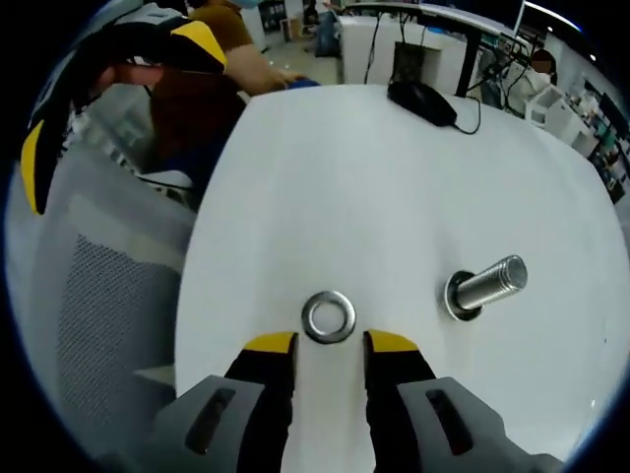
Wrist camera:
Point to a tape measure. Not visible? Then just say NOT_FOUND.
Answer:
NOT_FOUND
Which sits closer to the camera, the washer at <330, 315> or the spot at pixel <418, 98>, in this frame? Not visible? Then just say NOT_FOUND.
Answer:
washer at <330, 315>
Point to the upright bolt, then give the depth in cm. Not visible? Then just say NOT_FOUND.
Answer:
<484, 284>, 8.5 cm
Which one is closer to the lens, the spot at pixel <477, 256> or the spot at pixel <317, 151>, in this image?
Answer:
spot at pixel <477, 256>
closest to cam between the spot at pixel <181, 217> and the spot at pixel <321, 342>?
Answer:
spot at pixel <321, 342>
